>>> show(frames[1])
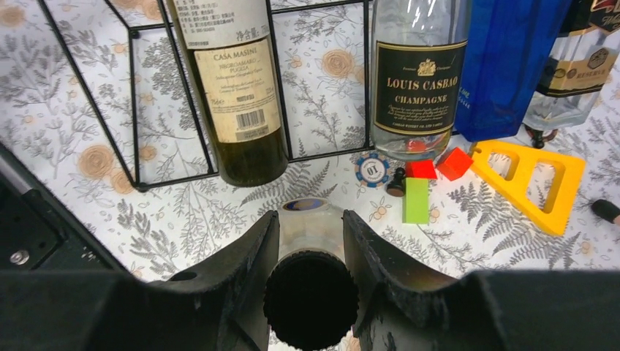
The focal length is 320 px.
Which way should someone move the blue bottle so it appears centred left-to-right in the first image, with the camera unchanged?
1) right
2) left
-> 2)
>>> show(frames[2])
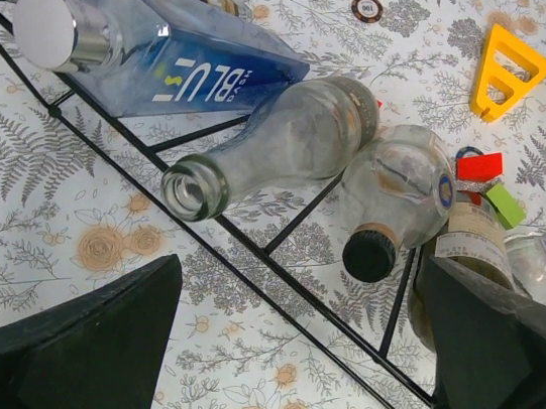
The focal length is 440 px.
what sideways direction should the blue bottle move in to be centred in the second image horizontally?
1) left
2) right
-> 2)
